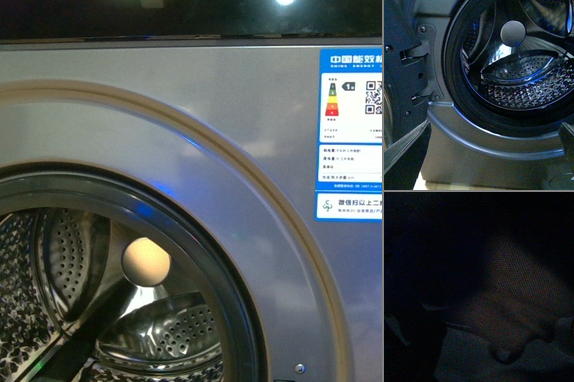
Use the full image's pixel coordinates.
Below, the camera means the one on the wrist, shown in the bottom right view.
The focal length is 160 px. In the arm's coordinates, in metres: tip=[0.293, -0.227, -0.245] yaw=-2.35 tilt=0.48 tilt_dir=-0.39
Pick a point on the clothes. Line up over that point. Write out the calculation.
Clothes: at (515, 283)
Where the gripper would land: (503, 324)
Offset right in the picture ≈ 0.007 m
Offset up in the picture ≈ 0.027 m
Picture right, in the arm's axes = (cos(yaw), sin(yaw)) = (cos(-2.35), sin(-2.35)) = (-0.703, -0.711)
Picture up, in the arm's axes = (-sin(yaw), cos(yaw)) = (0.711, -0.703)
Move = offset right · picture right + offset up · picture up = 0.007 · (-0.703, -0.711) + 0.027 · (0.711, -0.703) = (0.014, -0.024) m
Target = tip + move = (0.293, -0.227) + (0.014, -0.024) = (0.307, -0.251) m
Distance to move = √(0.014² + (-0.024)²) = 0.028 m
Lined up before the move (within 0.02 m)? 0.028 ≥ 0.02, so no
